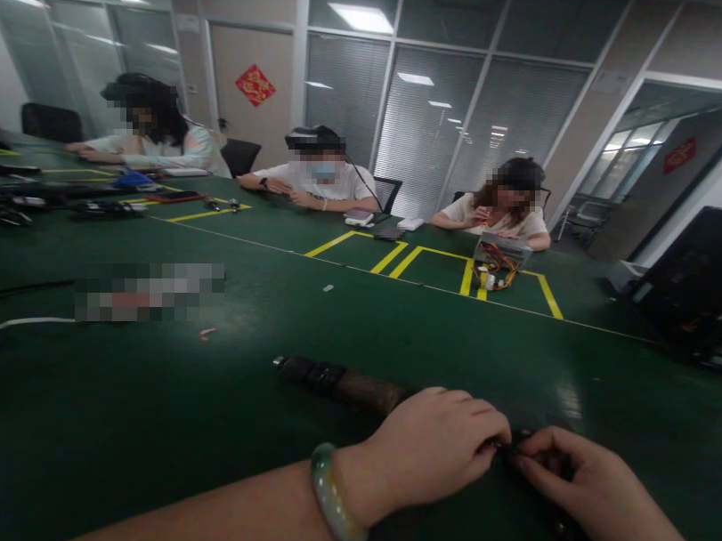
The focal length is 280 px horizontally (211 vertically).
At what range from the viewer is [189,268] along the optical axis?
0.57 meters

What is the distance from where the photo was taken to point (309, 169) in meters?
1.23

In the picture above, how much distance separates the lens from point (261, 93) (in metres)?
2.87

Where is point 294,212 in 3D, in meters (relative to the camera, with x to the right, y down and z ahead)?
(-0.235, -0.296, 1.086)

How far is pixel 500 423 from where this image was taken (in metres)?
0.26

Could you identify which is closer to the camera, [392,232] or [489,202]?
[392,232]

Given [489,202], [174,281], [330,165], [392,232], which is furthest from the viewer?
[330,165]

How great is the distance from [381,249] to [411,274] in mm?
178

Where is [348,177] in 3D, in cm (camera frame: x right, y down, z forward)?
(-4.9, -55.3, 122.0)

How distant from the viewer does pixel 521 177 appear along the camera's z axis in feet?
3.06

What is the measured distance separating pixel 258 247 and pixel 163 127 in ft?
5.06

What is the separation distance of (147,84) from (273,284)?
1.58 meters

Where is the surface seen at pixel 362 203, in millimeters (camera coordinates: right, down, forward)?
(13, -362, 1095)

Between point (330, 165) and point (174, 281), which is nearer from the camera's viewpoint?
point (174, 281)

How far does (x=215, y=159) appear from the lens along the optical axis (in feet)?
5.55

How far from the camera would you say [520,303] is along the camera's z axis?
0.59 m

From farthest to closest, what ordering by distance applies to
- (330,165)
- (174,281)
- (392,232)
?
1. (330,165)
2. (392,232)
3. (174,281)

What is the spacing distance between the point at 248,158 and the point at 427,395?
7.078 ft

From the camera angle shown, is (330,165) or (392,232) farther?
(330,165)

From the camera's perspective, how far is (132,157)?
1446 mm

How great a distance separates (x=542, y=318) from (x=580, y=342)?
89 millimetres

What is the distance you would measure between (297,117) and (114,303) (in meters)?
3.31

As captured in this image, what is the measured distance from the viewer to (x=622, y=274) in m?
0.69
